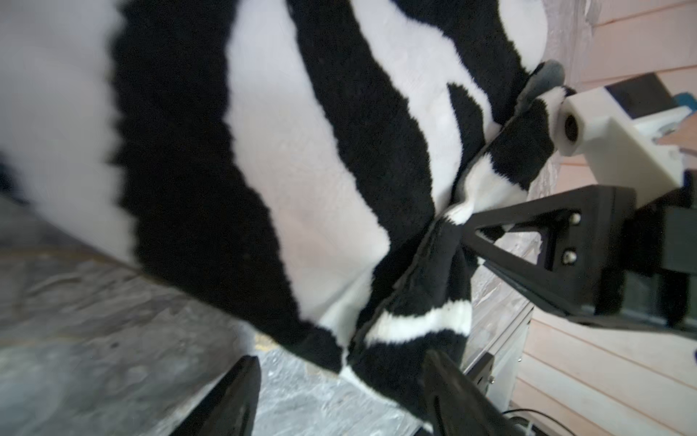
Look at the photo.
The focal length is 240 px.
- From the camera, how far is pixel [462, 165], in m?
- 0.153 metres
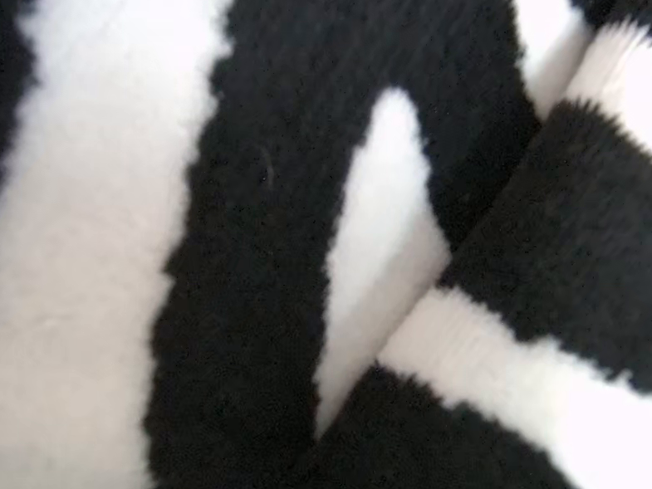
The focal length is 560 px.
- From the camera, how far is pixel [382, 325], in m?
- 0.087 metres
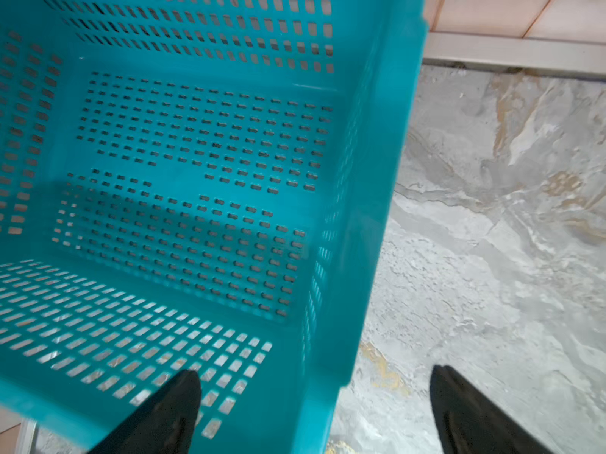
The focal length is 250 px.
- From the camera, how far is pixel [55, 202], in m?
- 0.263 metres
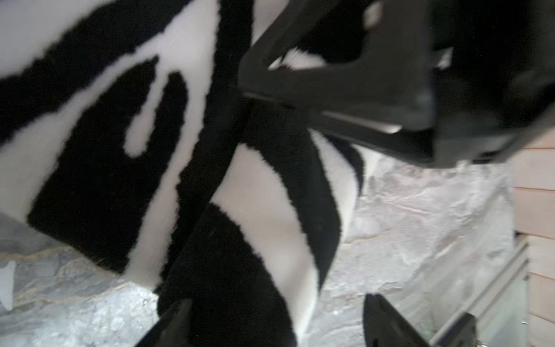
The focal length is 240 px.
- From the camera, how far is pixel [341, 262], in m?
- 0.198 metres
